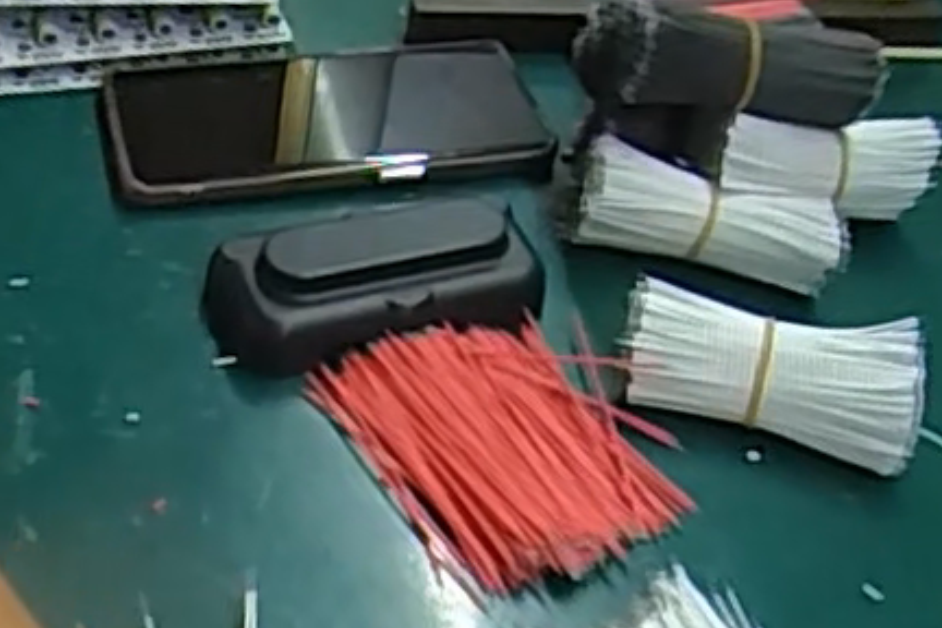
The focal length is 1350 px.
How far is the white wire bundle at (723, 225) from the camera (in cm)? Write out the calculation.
Edge pixels: (562, 182), (849, 249)
True span ≈ 10.3 cm
Span in pixels = √((849 - 562)² + (249 - 182)²) = 295 px
Distance from the camera = focal length · true span / span in pixels = 1350 · 10.3 / 295 = 47.1 cm
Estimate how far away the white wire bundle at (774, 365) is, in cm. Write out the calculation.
Edge pixels: (621, 354), (924, 401)
True span ≈ 9.4 cm
Span in pixels = √((924 - 621)² + (401 - 354)²) = 307 px
Distance from the camera = focal length · true span / span in pixels = 1350 · 9.4 / 307 = 41.3 cm
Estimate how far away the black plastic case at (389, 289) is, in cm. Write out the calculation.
Edge pixels: (204, 325), (535, 252)
True span ≈ 10.9 cm
Span in pixels = √((535 - 204)² + (325 - 252)²) = 339 px
Distance from the camera = focal length · true span / span in pixels = 1350 · 10.9 / 339 = 43.4 cm
